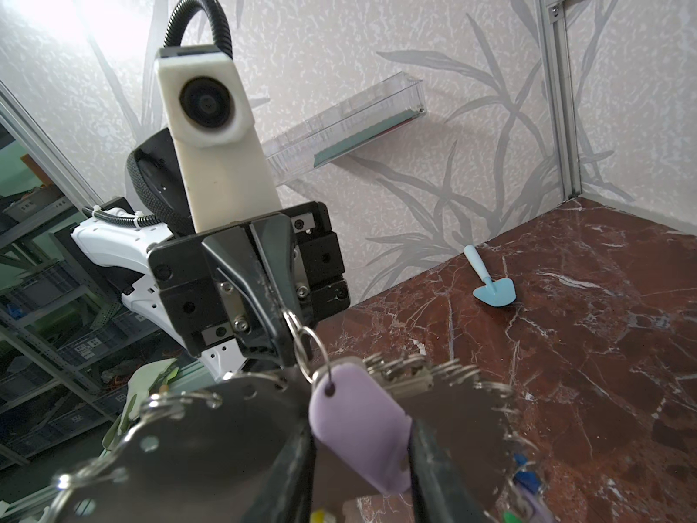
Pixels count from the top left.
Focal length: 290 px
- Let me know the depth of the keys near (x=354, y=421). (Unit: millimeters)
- about 84 mm
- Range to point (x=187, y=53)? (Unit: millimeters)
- about 127 mm
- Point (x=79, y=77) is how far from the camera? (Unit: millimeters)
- about 590 mm
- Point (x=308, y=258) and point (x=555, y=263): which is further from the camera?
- point (x=555, y=263)
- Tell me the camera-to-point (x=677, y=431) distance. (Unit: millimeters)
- about 290 mm
